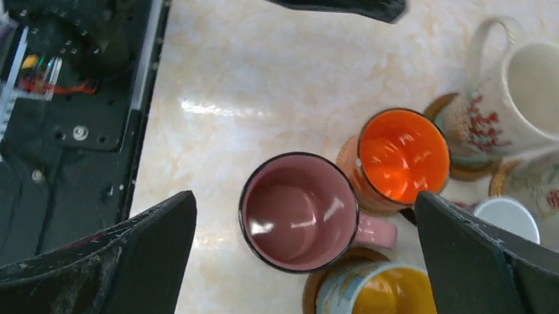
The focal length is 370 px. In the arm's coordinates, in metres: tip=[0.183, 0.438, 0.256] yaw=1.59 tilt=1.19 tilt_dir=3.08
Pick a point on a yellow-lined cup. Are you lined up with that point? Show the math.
Yellow-lined cup: pixel (385, 311)
Spot straight below the gripper: (262, 239)
Error right in the picture ≈ 0.108 m
Error up in the picture ≈ -0.065 m
Picture right, in the arm's axes = (cos(yaw), sin(yaw)) = (cos(1.59), sin(1.59)) = (-0.019, 1.000)
Picture up, in the arm's axes = (-sin(yaw), cos(yaw)) = (-1.000, -0.019)
Move = error right · picture right + error up · picture up = 0.108 · (-0.019, 1.000) + (-0.065) · (-1.000, -0.019) = (0.063, 0.109) m
New position = tip + move = (0.183, 0.438) + (0.063, 0.109) = (0.246, 0.547) m
Length of the move = √(0.063² + 0.109²) = 0.126 m
Lined up (within 0.02 m)? 0.126 ≥ 0.02, so no
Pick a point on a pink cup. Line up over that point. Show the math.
Pink cup: pixel (299, 212)
Spot straight below the gripper: (262, 239)
Error right in the picture ≈ 0.037 m
Error up in the picture ≈ 0.027 m
Picture right, in the arm's axes = (cos(yaw), sin(yaw)) = (cos(1.59), sin(1.59)) = (-0.019, 1.000)
Picture up, in the arm's axes = (-sin(yaw), cos(yaw)) = (-1.000, -0.019)
Move = error right · picture right + error up · picture up = 0.037 · (-0.019, 1.000) + 0.027 · (-1.000, -0.019) = (-0.028, 0.036) m
New position = tip + move = (0.183, 0.438) + (-0.028, 0.036) = (0.155, 0.474) m
Length of the move = √((-0.028)² + 0.036²) = 0.046 m
Lined up already (within 0.02 m)? 0.046 ≥ 0.02, so no
